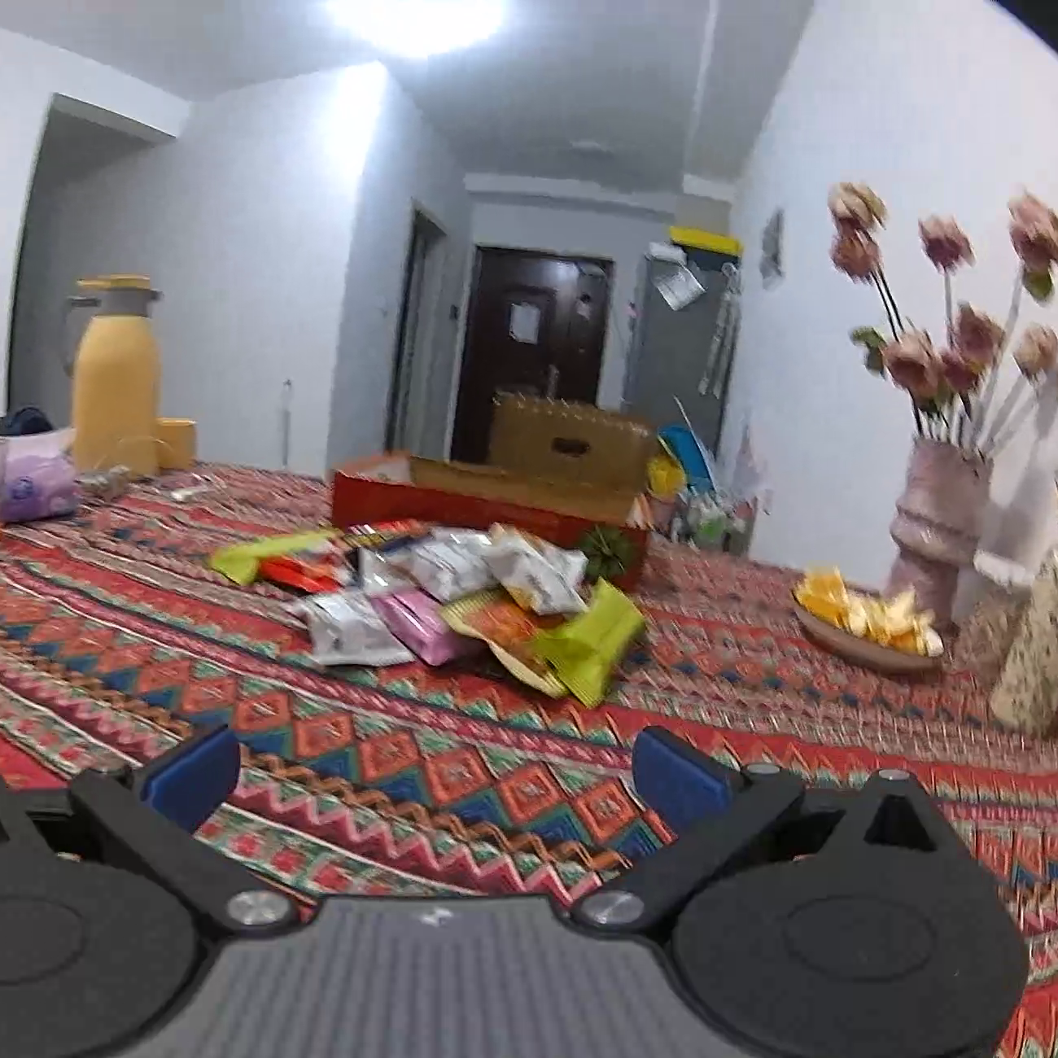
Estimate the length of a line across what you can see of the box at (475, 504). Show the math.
True size ~ 32.7 cm
Edges: (333, 474), (647, 542)
Apparent size = sqrt((647 - 333)**2 + (542 - 474)**2) = 321 px
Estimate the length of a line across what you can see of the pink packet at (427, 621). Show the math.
True size ~ 3.4 cm
Edges: (406, 645), (440, 609)
Apparent size = sqrt((440 - 406)**2 + (645 - 609)**2) = 50 px
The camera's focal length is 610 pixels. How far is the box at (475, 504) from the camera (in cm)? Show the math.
Depth = focal length * true size / apparent size = 610 * 32.7 / 321 = 62.1 cm
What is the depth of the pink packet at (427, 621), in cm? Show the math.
Depth = focal length * true size / apparent size = 610 * 3.4 / 50 = 41.5 cm
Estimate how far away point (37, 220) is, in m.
3.14
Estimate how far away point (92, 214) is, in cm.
302.8
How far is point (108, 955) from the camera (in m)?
0.04
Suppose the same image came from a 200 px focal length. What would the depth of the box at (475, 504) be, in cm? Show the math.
Depth = focal length * true size / apparent size = 200 * 32.7 / 321 = 20.4 cm
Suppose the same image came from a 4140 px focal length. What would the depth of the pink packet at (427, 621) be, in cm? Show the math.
Depth = focal length * true size / apparent size = 4140 * 3.4 / 50 = 281.5 cm
